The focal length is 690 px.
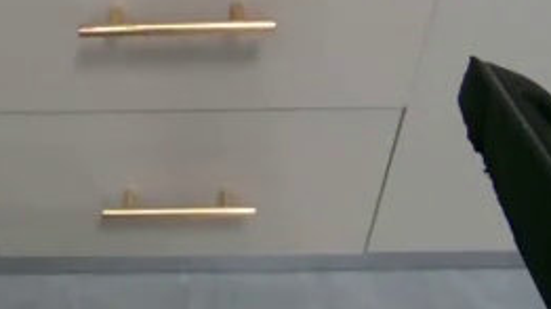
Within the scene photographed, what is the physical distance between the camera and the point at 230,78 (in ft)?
2.099

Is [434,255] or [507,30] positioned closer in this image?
[507,30]

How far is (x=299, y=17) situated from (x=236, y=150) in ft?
0.584

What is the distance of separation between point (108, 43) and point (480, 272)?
0.550m

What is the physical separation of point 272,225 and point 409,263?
0.597 ft

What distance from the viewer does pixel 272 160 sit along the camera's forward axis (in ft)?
2.441

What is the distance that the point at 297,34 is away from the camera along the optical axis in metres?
0.614

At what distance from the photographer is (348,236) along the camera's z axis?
85.9 cm

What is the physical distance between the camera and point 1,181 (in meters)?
0.710

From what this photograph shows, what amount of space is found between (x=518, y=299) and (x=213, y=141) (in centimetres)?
42.2

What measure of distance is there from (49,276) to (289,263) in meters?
0.292

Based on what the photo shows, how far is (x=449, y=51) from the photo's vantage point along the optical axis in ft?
2.170

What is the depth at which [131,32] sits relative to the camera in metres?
0.561

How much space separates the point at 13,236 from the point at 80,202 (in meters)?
0.110

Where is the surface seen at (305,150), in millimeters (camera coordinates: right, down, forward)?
(29, -5, 742)

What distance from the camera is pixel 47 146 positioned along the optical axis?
2.207ft

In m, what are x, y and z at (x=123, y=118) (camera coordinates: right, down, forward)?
(-0.150, -0.035, 0.663)

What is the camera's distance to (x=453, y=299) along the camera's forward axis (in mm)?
866

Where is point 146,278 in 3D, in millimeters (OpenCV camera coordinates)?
(-157, 149, 828)

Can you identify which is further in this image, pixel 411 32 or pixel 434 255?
pixel 434 255
